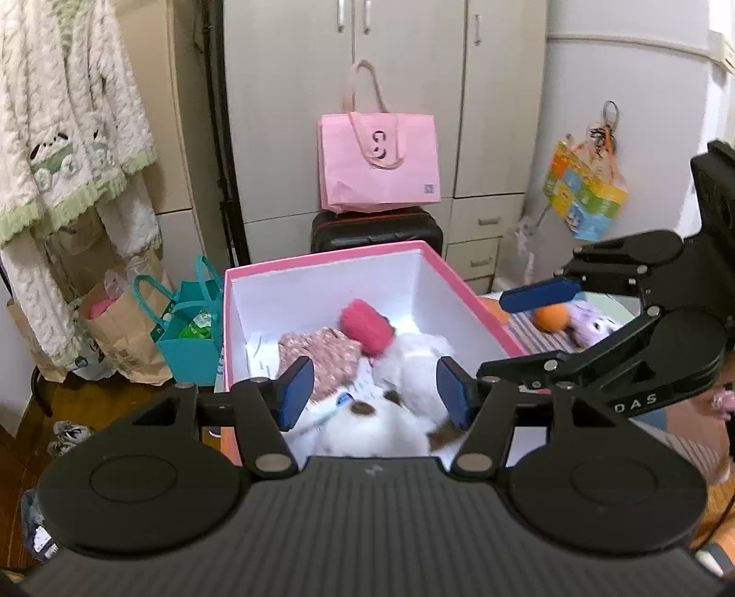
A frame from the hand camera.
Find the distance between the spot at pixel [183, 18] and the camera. It's 0.697 m away.
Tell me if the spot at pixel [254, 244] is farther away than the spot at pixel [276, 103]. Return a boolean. True
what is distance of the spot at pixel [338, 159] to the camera Looks like 0.840 m.
